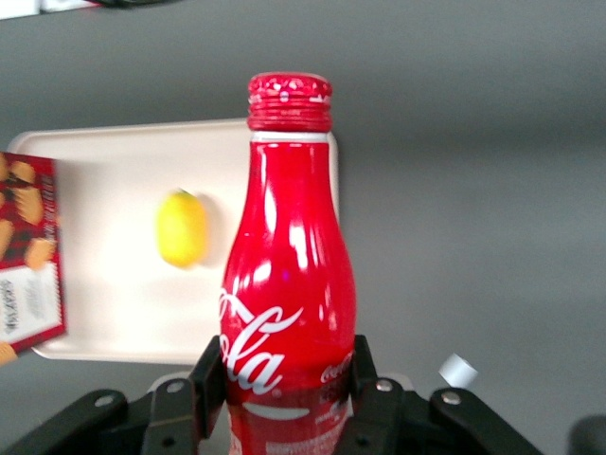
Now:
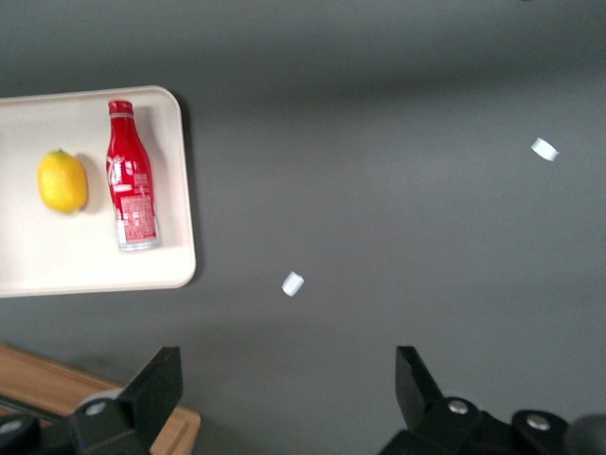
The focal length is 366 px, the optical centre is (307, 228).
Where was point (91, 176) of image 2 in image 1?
[212, 222]
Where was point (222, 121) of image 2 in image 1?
[382, 162]
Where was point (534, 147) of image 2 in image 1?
out of view
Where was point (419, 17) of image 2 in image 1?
out of view
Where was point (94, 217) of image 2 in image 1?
[211, 271]
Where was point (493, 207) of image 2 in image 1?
out of view
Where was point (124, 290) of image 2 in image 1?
hidden
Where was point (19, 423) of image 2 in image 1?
on the gripper
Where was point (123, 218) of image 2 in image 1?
hidden
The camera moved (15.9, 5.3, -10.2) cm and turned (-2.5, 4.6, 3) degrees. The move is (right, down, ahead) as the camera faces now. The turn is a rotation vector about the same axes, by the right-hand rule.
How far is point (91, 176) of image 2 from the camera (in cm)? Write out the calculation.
Match in image 1: (212, 222)
Lens distortion: small
Without the rotation = (212, 222) rotated by (2.5, -4.6, -3) degrees = (179, 212)
Parallax in x = 179 - 91 = 88 px
Pixels from centre = 179 - 307 = -128 px
Depth = (focal length * move right - pixels from centre * move ahead) / parallax = (366 * 15.9 - (-128) * (-10.2)) / 88 = (5819.4 - 1305.6) / 88 = 4513.8 / 88 = 51.3 cm
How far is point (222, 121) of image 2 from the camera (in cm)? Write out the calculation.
Match in image 1: (382, 162)
Lens distortion: small
Without the rotation = (382, 162) rotated by (2.5, -4.6, -3) degrees = (348, 143)
Parallax in x = 348 - 222 = 126 px
Pixels from centre = 348 - 307 = 41 px
Depth = (focal length * move right - pixels from centre * move ahead) / parallax = (366 * 15.9 - 41 * (-10.2)) / 126 = (5819.4 - (-418.2)) / 126 = 6237.6 / 126 = 49.5 cm
